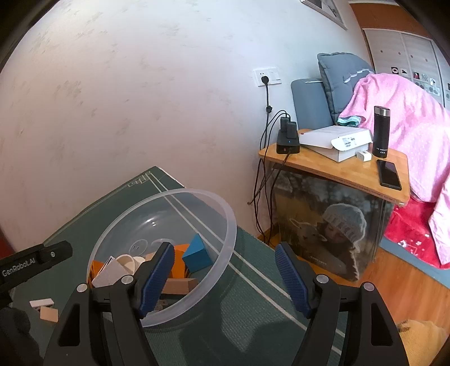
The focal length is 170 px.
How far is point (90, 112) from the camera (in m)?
0.376
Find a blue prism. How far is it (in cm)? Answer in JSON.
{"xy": [198, 255], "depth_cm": 17.5}
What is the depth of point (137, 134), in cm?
49.1
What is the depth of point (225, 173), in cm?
72.1
